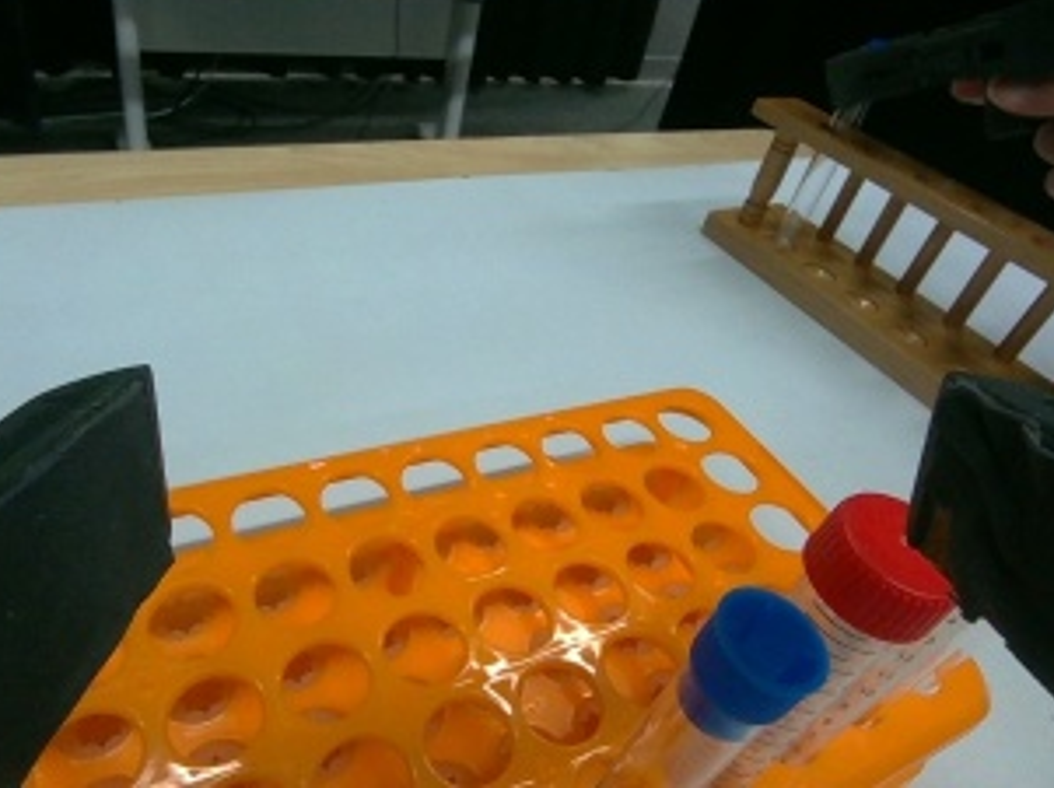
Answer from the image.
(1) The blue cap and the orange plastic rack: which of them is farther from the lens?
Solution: the orange plastic rack
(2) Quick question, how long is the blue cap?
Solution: 2.2 centimeters
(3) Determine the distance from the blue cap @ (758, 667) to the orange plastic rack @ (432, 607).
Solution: 8.9 centimeters
